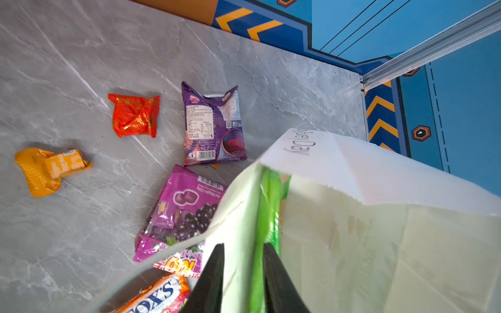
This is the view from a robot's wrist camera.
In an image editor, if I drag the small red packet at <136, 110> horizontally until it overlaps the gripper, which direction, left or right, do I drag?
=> Right
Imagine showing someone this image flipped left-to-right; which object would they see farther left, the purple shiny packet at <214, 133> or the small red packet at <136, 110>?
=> The purple shiny packet
